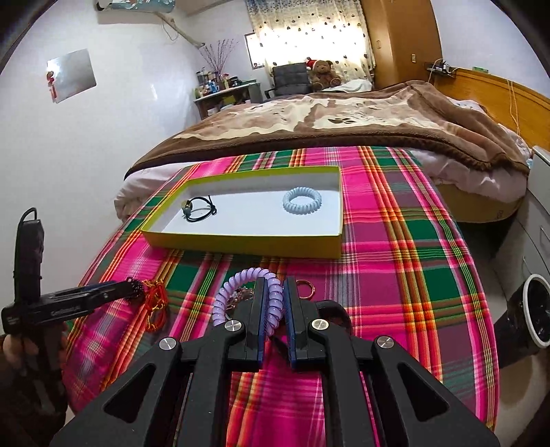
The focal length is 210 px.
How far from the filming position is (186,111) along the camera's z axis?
1996 millimetres

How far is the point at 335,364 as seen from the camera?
53 mm

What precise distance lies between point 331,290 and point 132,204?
2.819ft

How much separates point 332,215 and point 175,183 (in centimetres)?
38.0

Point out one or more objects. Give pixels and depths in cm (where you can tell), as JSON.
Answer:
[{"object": "box", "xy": [240, 241], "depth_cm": 22.2}, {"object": "purple coil tie", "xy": [275, 298]}]

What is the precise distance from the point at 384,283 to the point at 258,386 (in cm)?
14.2

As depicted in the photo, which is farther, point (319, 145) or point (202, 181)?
point (319, 145)

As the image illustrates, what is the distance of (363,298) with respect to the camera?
170mm

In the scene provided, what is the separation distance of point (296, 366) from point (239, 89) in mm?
2767

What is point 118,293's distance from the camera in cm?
17.8

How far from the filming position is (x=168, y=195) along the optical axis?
0.421m

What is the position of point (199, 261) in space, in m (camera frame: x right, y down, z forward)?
(-0.091, 0.038, 0.248)

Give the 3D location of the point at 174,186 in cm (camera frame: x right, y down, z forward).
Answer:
(-23.3, -10.4, 45.1)

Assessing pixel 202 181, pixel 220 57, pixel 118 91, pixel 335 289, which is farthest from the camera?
pixel 220 57

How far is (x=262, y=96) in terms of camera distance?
2.245 meters

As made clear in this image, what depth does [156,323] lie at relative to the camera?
186 millimetres

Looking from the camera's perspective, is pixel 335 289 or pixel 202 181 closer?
pixel 335 289

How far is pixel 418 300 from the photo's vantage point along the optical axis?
152mm
